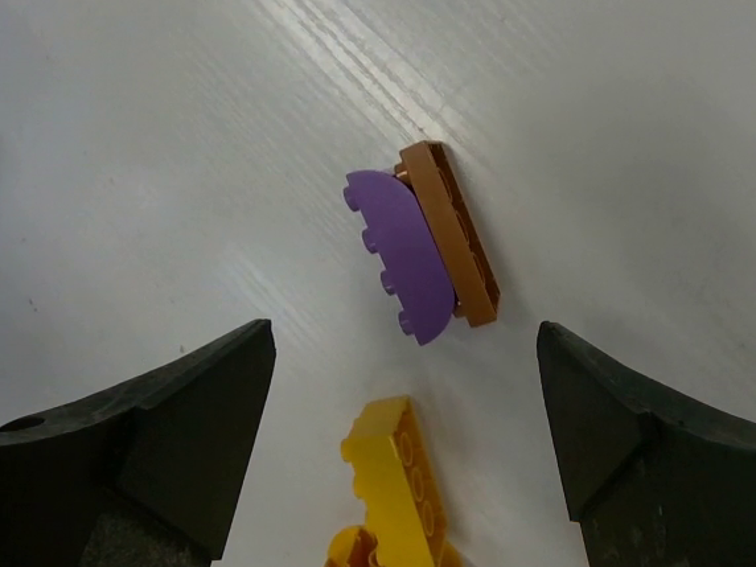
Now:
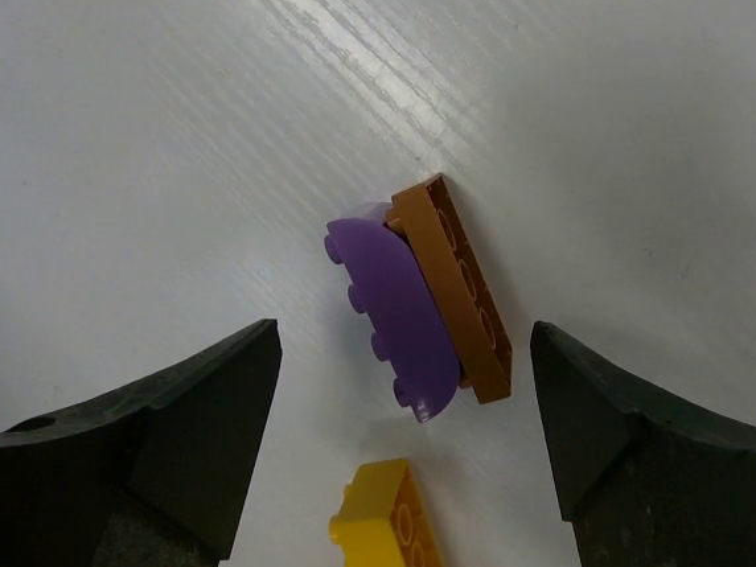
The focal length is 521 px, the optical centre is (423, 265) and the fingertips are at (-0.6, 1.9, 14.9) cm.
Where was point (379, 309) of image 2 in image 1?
[389, 248]
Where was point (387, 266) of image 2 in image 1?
[396, 210]
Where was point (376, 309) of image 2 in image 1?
[386, 249]
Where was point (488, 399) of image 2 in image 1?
[477, 324]
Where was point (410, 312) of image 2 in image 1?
[414, 250]
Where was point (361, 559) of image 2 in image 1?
[368, 475]
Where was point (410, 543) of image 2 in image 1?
[411, 466]
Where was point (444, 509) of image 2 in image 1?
[440, 443]
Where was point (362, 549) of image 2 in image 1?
[370, 466]
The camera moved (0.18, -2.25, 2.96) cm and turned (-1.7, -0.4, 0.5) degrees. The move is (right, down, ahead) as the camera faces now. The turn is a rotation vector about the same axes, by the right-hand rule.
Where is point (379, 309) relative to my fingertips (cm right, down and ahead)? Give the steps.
Match in image 1: (389, 248)
Lens distortion: small
Corrected for the turn = (389, 248) rotated by (1.7, 0.4, -0.5) degrees = (392, 233)
Shift in y = 233 - 309 = -76 px
Pixels from centre = 233 - 265 = -32 px
Depth = (focal length * move down - pixels from centre * move ahead) / shift = (521 * (-2.25) - (-32) * 2.96) / (-76) = (-1172.25 - (-94.72)) / (-76) = -1077.53 / (-76) = 14.2 cm
Right of the camera = (x - centre x) * depth / focal length = (379 - 423) * 14.2 / 521 = -1.2 cm
Down from the camera = (y - centre y) * depth / focal length = (309 - 265) * 14.2 / 521 = 1.2 cm
From the fingertips = (right, down, depth) - fingertips = (-1.2, 1.2, 14.2) - (-0.6, 1.9, 14.9) = (-0.6, -0.7, -0.7) cm
Between the fingers? maybe
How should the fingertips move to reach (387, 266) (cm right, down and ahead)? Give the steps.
Match in image 1: (396, 210)
Lens distortion: small
Corrected for the turn = (396, 210) rotated by (1.7, 0.4, -0.5) degrees = (399, 195)
Shift in y = 195 - 266 = -71 px
Pixels from centre = 195 - 265 = -70 px
Depth = (focal length * move down - pixels from centre * move ahead) / shift = (521 * (-2.25) - (-70) * 2.96) / (-71) = (-1172.25 - (-207.2)) / (-71) = -965.05 / (-71) = 13.6 cm
Right of the camera = (x - centre x) * depth / focal length = (387 - 423) * 13.6 / 521 = -0.9 cm
Down from the camera = (y - centre y) * depth / focal length = (266 - 265) * 13.6 / 521 = 0.0 cm
From the fingertips = (right, down, depth) - fingertips = (-0.9, 0.0, 13.6) - (-0.6, 1.9, 14.9) = (-0.3, -1.9, -1.3) cm
Between the fingers? no
